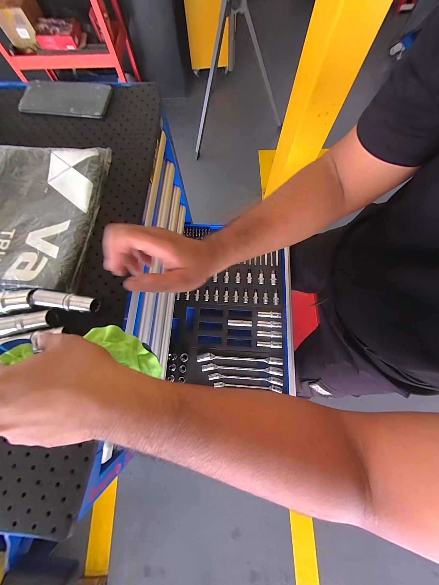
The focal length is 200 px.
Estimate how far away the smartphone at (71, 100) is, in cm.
37.5
